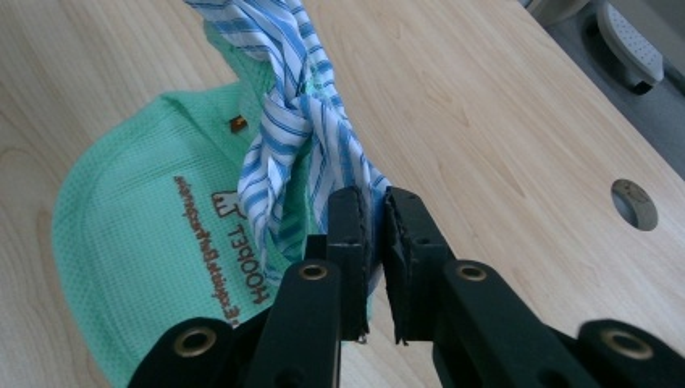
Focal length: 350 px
Question: Tell me the distance between the camera and the point at [432, 118].
Answer: It's 27.9 centimetres away.

Question: How far is the cloth at [283, 138] from me, looking through this camera?
Answer: The cloth at [283, 138] sits about 9.9 centimetres away.

Question: I wonder if the pouch at [138, 243] is further away from the camera than the point at [559, 254]. (Y/N)
Answer: N

Question: How far would I have to move to get from the pouch at [138, 243] to the cloth at [283, 138] in a straight line?
Answer: They're about 12.9 centimetres apart.

Question: the depth at the point at [362, 283]?
Answer: The depth is 7.3 centimetres.

Question: Range to the point at [349, 269]?
Answer: The depth is 7.2 centimetres.

Question: Depth estimate for the point at [312, 290], please.
Answer: Its depth is about 6.3 centimetres.

